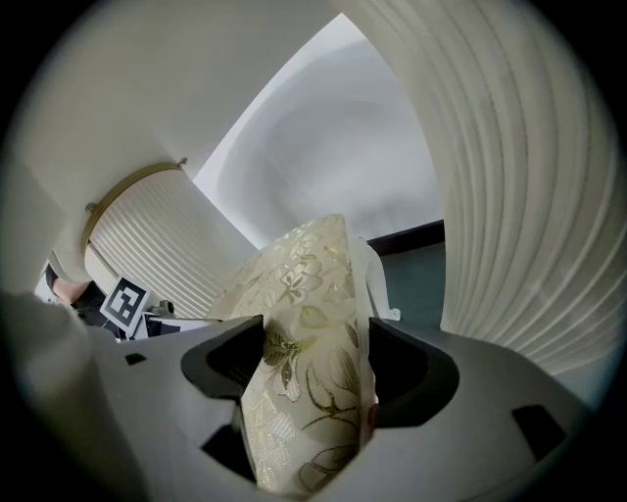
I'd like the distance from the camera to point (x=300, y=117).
Around 34cm.
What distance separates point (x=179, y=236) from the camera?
Around 24cm.
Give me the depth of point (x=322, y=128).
Around 35cm.
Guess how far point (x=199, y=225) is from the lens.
Around 29cm.
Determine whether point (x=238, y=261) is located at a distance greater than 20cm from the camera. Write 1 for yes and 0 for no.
1
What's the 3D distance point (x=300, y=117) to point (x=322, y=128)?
Around 8cm.
